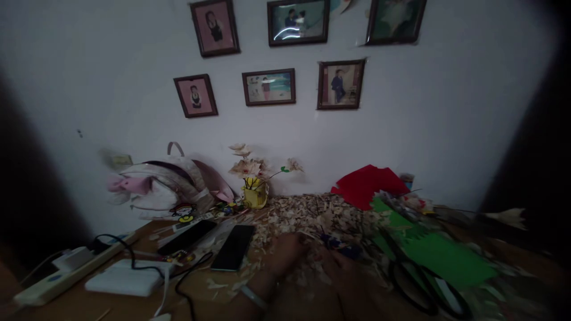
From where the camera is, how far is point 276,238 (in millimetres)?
404

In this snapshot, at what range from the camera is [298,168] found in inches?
18.86

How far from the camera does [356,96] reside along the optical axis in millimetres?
513

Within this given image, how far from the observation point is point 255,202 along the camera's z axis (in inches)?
23.21

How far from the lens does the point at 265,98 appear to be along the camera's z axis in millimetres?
552

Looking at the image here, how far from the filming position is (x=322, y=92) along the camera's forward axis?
1.720 ft

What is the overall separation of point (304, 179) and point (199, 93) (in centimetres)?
67.0

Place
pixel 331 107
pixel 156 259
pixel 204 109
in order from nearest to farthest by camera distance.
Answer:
pixel 156 259 < pixel 331 107 < pixel 204 109

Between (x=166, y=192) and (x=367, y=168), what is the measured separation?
734mm

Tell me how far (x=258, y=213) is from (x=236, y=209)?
9.0 centimetres

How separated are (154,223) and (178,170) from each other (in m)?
0.260

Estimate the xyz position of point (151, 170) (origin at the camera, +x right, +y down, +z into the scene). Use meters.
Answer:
(-0.424, 0.051, 0.443)

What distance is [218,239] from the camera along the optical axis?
425 mm

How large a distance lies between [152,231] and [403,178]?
0.970 metres

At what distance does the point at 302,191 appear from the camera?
26.66 inches

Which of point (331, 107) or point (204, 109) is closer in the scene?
point (331, 107)

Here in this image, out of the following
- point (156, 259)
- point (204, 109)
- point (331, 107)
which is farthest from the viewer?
point (204, 109)

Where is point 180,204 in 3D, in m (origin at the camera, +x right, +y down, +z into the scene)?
(-0.359, 0.207, 0.477)

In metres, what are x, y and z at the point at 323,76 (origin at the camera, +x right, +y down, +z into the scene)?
(0.138, -0.398, 0.507)

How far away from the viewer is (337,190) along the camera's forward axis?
0.601 meters

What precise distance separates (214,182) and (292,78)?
0.679 meters
